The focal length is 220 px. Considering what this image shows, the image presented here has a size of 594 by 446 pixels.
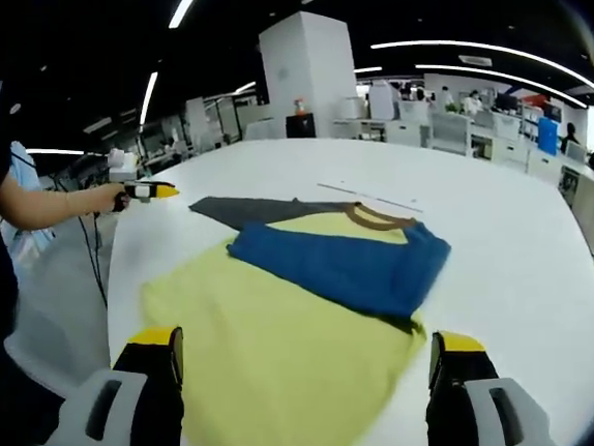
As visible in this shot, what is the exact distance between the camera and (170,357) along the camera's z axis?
0.068 metres

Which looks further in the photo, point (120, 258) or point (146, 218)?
point (146, 218)

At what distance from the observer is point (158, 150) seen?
15.045 ft

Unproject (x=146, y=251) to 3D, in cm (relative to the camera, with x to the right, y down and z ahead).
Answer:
(-34.7, 6.3, 41.7)

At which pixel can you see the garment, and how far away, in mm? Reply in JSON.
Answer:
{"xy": [269, 337], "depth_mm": 207}

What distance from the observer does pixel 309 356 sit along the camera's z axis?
18.2 cm

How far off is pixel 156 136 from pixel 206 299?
233.95 inches

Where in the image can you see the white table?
(517, 255)

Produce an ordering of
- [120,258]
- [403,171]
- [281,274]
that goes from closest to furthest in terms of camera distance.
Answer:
[281,274] → [120,258] → [403,171]

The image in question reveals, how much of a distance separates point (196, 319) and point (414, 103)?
2.548 metres

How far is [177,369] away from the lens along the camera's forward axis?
0.071 meters

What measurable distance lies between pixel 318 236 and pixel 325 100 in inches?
116.55

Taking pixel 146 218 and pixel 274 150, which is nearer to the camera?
pixel 146 218

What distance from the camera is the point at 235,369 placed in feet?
0.576

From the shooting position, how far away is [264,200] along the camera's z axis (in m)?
0.533

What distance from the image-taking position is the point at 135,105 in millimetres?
3798

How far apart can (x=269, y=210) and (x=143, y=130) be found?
19.225ft

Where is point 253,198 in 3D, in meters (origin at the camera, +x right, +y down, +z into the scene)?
(-0.115, -0.065, 0.565)

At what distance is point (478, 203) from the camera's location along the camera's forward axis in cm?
36.4
